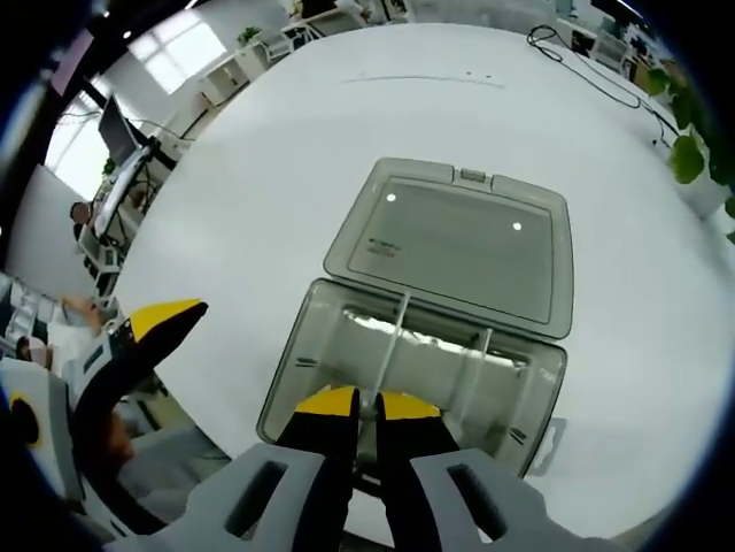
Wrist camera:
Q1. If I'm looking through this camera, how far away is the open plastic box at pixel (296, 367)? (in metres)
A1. 0.149 metres

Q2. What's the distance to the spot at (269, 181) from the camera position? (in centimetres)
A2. 27.4 centimetres

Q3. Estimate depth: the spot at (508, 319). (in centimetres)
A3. 12.5 centimetres

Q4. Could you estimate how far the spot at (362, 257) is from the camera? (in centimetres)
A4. 16.6 centimetres

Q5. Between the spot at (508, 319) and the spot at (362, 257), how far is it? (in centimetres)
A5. 10.3 centimetres

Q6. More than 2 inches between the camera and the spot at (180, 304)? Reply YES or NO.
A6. YES

